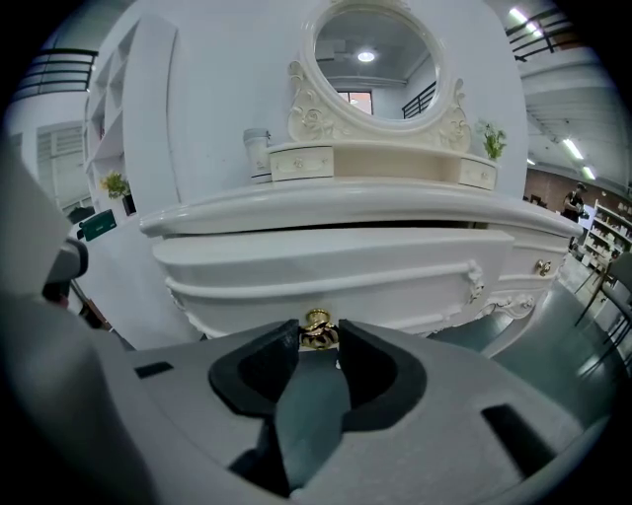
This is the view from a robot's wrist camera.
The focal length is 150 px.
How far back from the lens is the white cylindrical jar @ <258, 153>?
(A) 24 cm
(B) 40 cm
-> (B) 40 cm
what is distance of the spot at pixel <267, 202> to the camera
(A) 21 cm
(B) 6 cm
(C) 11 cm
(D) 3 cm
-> (C) 11 cm
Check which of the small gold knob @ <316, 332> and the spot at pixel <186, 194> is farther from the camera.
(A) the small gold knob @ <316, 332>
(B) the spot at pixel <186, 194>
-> (B) the spot at pixel <186, 194>
